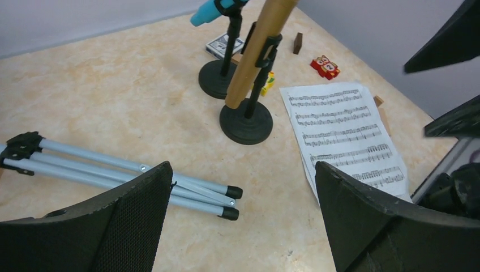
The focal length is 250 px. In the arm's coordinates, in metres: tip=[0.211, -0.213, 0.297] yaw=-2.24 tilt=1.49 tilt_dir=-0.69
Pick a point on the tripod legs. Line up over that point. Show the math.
Tripod legs: pixel (90, 156)
Where the gripper would land: (211, 252)
Error right in the image: about -0.189 m
Error up in the image: about 0.109 m
Image right, in the arm's axes = (cos(yaw), sin(yaw)) = (cos(-2.24), sin(-2.24)) = (-0.620, -0.784)
Image up, in the arm's axes = (-sin(yaw), cos(yaw)) = (0.784, -0.620)
Move = error right * image right + error up * image up = -0.189 * (-0.620, -0.784) + 0.109 * (0.784, -0.620) = (0.203, 0.081) m
New position = tip + move = (0.211, -0.213) + (0.203, 0.081) = (0.414, -0.132) m
Length of the move = sqrt(0.203^2 + 0.081^2) = 0.219 m
Already lined up (within 0.02 m)? 0.219 >= 0.02, so no
